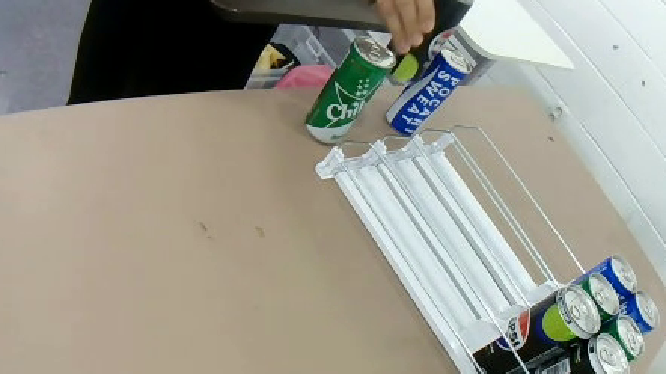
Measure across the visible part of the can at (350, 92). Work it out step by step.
Real size ≈ 4.7 cm
Edges: (330, 79), (365, 102)
Apparent size = √((365 - 330)² + (102 - 79)²) = 42 px
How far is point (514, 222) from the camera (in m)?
0.794
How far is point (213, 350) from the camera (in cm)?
42.4
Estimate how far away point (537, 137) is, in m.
1.012
